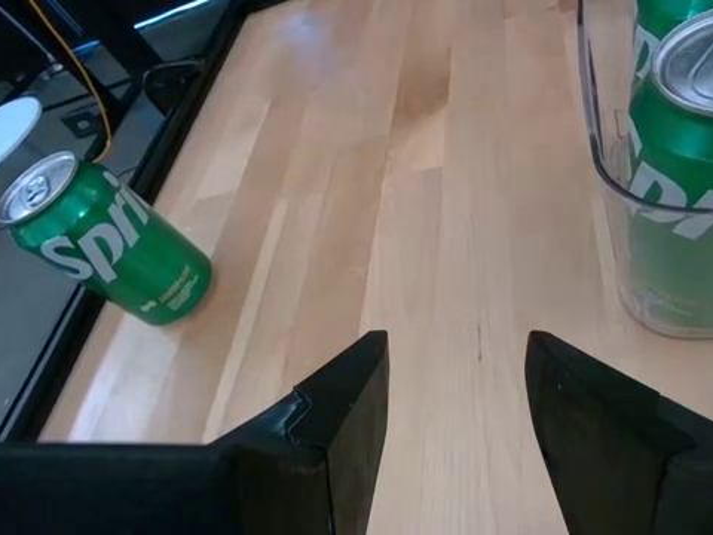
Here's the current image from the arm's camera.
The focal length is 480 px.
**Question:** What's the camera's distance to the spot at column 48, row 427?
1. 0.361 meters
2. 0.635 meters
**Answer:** 1

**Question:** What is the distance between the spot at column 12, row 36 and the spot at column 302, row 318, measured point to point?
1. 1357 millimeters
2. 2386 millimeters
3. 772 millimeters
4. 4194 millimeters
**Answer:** 4

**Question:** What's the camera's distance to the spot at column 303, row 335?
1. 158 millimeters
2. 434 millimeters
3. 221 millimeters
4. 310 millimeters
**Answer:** 4

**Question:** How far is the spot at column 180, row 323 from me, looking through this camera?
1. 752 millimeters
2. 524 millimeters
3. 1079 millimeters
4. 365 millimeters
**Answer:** 4

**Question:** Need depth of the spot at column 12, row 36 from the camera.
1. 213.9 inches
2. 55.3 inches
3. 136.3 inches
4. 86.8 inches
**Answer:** 3

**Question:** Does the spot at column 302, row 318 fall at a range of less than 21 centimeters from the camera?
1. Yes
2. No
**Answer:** 2

